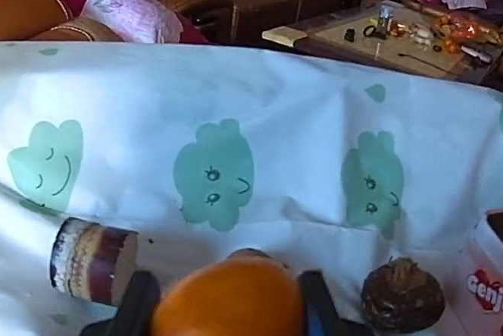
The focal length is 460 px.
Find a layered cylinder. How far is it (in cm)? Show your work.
Pixel: (95, 259)
Endpoints: (83, 300), (101, 225)
Size in the image = sqrt((101 - 83)^2 + (300 - 225)^2) = 77 px
True size ≈ 3.2 cm
Distance from the camera = focal length * true size / size in the image = 460 * 3.2 / 77 = 19.1 cm
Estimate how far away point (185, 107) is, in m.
0.263
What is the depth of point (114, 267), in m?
0.178
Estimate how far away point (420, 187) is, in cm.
25.8
